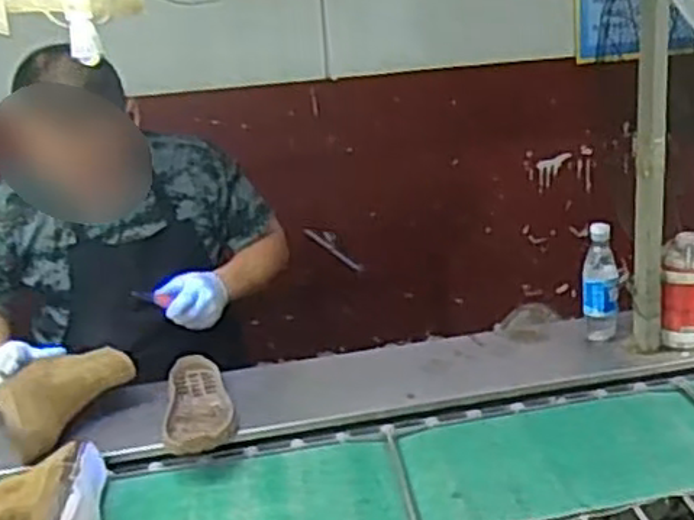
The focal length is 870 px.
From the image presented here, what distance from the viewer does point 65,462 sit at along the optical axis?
1165mm

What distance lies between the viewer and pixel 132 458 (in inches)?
52.02

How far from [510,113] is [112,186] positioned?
4.636 ft

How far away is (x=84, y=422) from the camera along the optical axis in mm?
1357

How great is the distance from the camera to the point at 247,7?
89.55 inches

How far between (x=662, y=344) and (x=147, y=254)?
3.056 ft

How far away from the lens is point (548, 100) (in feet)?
8.679

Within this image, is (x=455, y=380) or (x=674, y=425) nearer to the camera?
(x=674, y=425)

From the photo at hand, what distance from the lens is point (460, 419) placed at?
1344mm

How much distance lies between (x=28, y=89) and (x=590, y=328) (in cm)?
100.8

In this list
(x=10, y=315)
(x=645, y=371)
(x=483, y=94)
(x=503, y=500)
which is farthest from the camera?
(x=483, y=94)

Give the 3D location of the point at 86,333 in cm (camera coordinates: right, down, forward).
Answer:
(-46.7, 13.5, 164.4)

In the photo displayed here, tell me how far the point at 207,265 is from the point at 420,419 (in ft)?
1.827

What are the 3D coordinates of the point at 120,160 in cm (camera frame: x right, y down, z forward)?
(-39.2, -17.4, 159.6)

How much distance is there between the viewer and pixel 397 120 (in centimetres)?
258.8

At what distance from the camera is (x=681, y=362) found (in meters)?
1.419

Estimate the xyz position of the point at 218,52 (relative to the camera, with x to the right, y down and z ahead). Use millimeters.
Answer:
(-325, -530, 2312)

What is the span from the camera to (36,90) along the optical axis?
57.33 inches

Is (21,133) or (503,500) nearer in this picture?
(503,500)

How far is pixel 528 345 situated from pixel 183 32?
49.04 inches

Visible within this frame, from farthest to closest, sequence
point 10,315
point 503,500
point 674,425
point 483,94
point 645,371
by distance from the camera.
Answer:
point 483,94 → point 10,315 → point 645,371 → point 674,425 → point 503,500

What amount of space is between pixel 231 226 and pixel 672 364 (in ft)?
2.823
